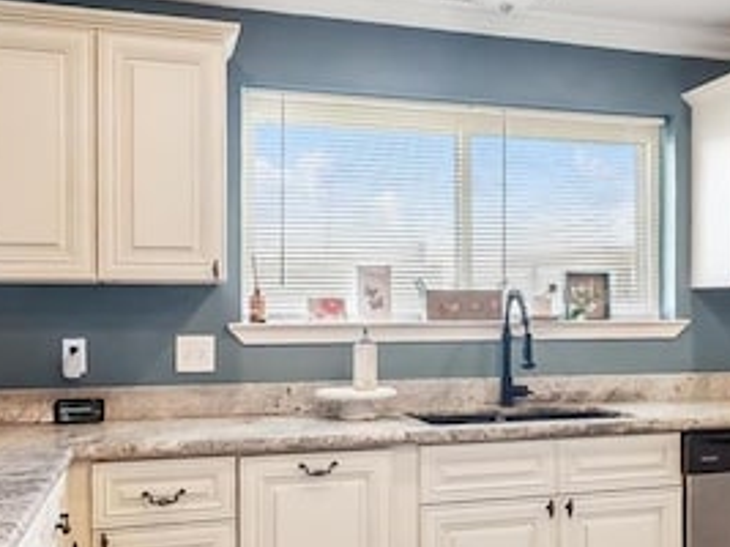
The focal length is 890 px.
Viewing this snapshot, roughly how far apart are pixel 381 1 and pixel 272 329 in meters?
1.28

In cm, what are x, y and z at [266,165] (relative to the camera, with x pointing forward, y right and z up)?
(338, -35, 39)

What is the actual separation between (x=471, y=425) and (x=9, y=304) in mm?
1576

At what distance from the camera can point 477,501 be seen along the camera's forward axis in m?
2.78

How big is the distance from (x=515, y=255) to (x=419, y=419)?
0.83 metres

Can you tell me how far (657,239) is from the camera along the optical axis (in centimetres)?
372

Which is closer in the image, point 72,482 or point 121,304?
point 72,482

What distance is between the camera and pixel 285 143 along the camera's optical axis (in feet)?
11.2

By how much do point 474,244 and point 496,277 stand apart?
159 millimetres

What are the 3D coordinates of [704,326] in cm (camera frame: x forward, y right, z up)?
(368, 145, -23)

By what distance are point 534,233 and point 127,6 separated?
5.64 ft

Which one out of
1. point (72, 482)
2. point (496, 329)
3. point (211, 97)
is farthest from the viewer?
point (496, 329)

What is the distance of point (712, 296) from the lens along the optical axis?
3.69 meters

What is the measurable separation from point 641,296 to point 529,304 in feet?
1.76

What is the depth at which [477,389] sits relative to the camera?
135 inches

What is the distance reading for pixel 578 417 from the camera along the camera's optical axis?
3.07m

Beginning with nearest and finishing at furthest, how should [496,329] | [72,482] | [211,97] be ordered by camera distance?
[72,482]
[211,97]
[496,329]

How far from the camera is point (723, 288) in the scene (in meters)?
3.60

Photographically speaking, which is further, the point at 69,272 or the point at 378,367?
the point at 378,367

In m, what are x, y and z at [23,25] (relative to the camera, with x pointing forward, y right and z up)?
(2.83, -1.00, 0.73)

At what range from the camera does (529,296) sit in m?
3.58

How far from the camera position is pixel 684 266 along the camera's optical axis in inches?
144

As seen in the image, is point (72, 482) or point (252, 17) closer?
point (72, 482)
